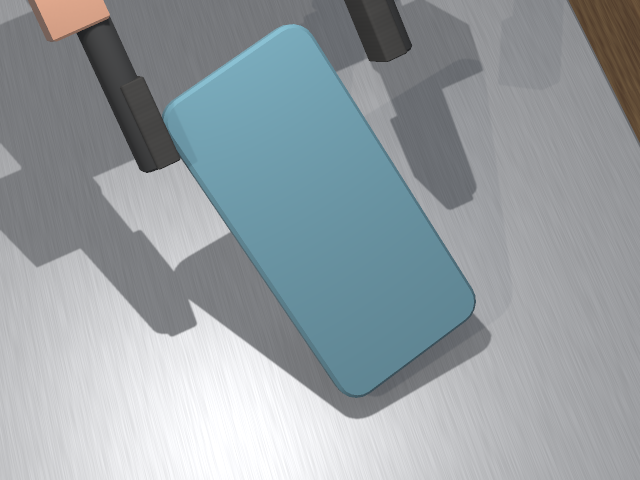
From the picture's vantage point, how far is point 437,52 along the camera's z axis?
71.5 cm

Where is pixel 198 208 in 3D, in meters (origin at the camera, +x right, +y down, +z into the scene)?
(-0.057, -0.015, 0.666)

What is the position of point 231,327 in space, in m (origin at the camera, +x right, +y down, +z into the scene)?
(-0.040, 0.039, 0.633)

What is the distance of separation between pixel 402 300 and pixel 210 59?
0.18 meters

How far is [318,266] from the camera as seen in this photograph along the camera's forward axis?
0.59 metres

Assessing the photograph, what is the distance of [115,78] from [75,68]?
0.17 meters

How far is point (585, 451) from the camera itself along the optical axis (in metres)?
0.60

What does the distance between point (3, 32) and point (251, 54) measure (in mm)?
205

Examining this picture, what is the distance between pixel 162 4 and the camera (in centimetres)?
73.1

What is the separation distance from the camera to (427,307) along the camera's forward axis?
1.985ft

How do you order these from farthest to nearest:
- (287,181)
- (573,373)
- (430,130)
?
(430,130) → (573,373) → (287,181)

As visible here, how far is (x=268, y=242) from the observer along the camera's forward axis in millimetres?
581

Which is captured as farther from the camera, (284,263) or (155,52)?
(155,52)

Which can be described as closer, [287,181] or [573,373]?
[287,181]

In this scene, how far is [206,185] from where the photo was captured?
0.57m

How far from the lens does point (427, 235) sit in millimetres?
601

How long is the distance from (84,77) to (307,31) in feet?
0.57

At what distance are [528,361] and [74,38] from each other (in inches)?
11.17

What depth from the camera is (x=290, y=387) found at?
61.8cm

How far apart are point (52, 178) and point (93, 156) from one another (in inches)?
0.89

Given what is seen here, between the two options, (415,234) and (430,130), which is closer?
(415,234)

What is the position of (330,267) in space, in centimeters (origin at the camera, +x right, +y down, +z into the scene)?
(0.4, 1.1, 59.0)

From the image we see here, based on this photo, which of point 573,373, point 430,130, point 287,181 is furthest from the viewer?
point 430,130
